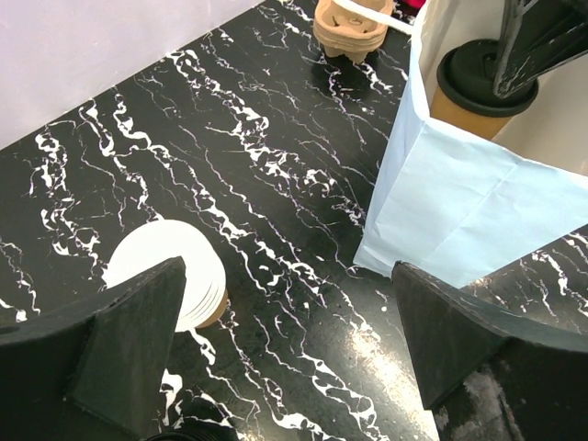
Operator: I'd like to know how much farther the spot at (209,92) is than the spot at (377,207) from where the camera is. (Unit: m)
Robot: In this image, the spot at (209,92) is behind the spot at (377,207) by roughly 0.229 metres.
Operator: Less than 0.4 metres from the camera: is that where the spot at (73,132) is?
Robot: no
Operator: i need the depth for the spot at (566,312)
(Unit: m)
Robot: The distance from the camera to the spot at (566,312) is 0.415 metres.
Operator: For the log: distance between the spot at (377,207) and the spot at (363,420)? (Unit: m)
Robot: Going straight from the spot at (377,207) to the spot at (363,420) covers 0.231 metres.
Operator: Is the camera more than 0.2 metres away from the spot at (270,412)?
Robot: yes
